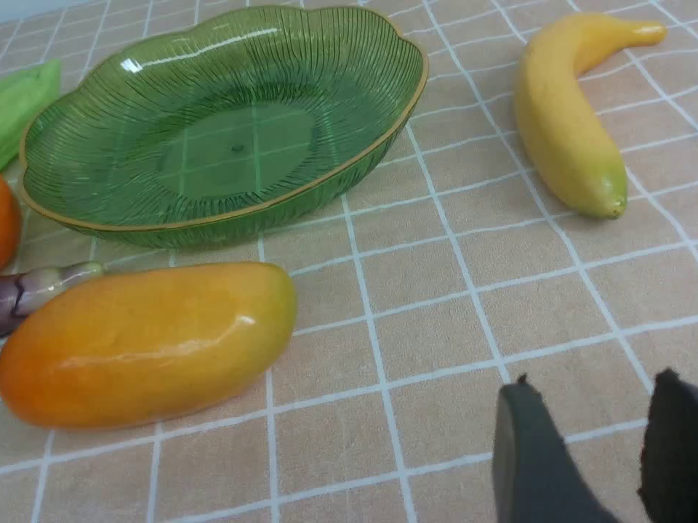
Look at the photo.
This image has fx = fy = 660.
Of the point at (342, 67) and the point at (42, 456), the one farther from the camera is the point at (342, 67).
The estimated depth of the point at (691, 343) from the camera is 26.2 centimetres.
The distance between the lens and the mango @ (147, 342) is 24.7 centimetres.
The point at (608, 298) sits 28.6 centimetres from the camera.
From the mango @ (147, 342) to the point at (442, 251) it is 15.0 centimetres.
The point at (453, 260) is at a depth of 32.0 centimetres.
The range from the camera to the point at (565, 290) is 29.3 centimetres.
